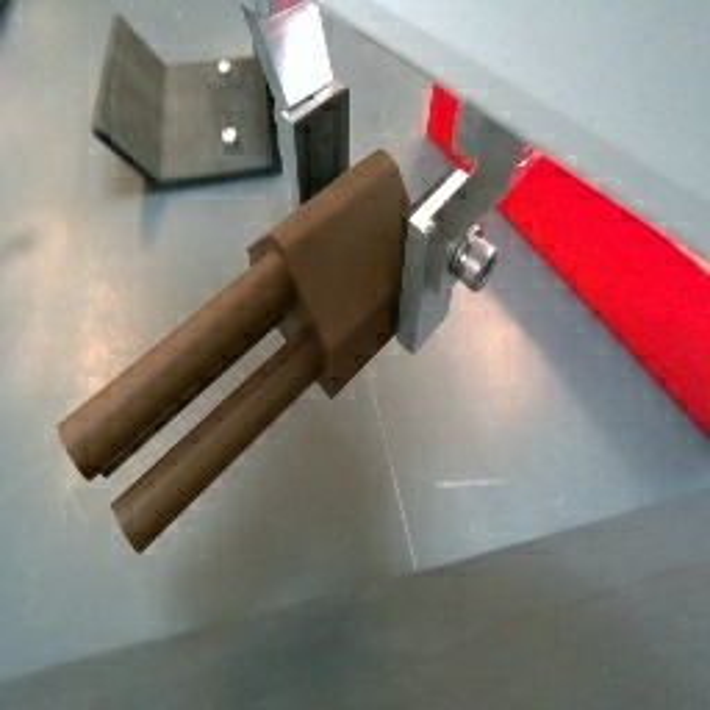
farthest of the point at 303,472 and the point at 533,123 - The point at 303,472
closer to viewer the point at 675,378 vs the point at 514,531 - The point at 514,531
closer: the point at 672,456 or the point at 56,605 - The point at 56,605
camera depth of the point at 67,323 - 22.1 cm
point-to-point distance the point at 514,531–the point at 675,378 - 10.4 cm
